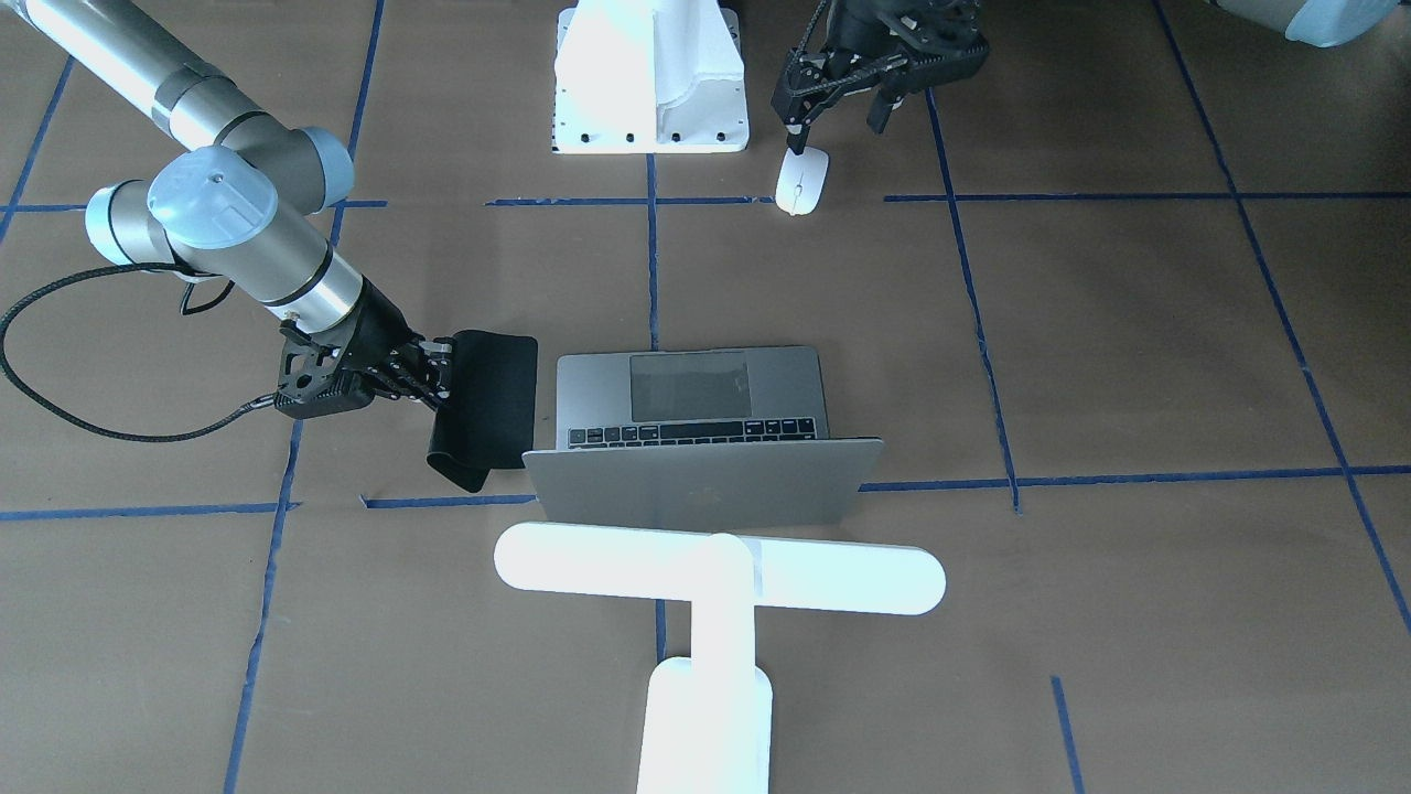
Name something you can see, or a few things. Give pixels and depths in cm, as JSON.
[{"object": "white desk lamp", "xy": [708, 719], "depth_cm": 42.1}]
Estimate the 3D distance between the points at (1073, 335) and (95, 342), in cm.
116.3
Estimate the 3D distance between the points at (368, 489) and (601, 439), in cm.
25.5
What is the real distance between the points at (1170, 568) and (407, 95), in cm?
112.5
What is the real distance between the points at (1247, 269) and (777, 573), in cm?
89.7
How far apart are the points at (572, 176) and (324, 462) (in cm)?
47.1
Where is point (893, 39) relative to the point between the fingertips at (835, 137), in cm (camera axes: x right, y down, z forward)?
2.5, -3.2, -13.2
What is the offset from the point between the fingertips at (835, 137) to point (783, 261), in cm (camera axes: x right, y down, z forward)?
-2.8, 7.8, 22.8
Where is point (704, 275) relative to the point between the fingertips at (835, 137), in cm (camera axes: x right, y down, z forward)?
-12.7, 9.7, 21.8
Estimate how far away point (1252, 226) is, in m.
1.02
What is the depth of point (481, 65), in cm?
107.7
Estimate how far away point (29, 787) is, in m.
0.70
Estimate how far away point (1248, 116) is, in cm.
111.6
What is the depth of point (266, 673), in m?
0.74
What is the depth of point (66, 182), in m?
0.97
